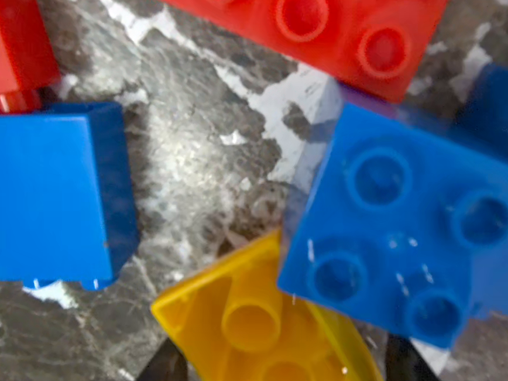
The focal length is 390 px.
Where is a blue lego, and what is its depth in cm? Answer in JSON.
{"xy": [47, 167], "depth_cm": 8.8}
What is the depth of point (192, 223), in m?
0.106
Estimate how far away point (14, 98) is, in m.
0.089
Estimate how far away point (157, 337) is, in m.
0.116
